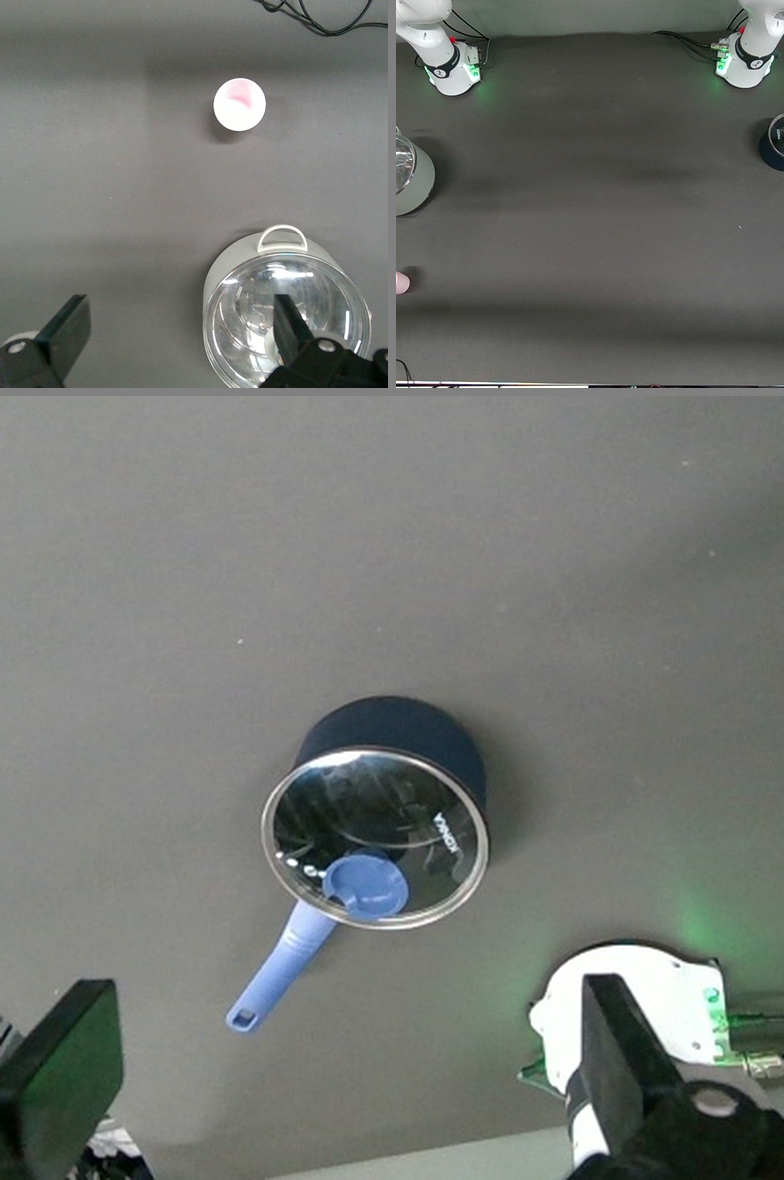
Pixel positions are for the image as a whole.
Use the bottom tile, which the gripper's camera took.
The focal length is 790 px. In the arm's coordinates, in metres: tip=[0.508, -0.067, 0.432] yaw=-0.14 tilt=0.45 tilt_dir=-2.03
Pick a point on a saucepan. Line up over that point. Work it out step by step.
Saucepan: pixel (376, 819)
Going straight down, the gripper lands at: (478, 509)
Error right in the picture ≈ -0.063 m
Error up in the picture ≈ -0.204 m
Picture right, in the arm's axes = (cos(yaw), sin(yaw)) = (cos(-0.14), sin(-0.14)) = (0.990, -0.140)
Picture up, in the arm's axes = (-sin(yaw), cos(yaw)) = (0.140, 0.990)
Move = error right × picture right + error up × picture up = -0.063 × (0.990, -0.140) + (-0.204) × (0.140, 0.990) = (-0.091, -0.193) m
Target = tip + move = (0.508, -0.067) + (-0.091, -0.193) = (0.417, -0.260) m
Length of the move = √((-0.091)² + (-0.193)²) = 0.213 m
Already lined up (within 0.02 m)? 0.213 ≥ 0.02, so no
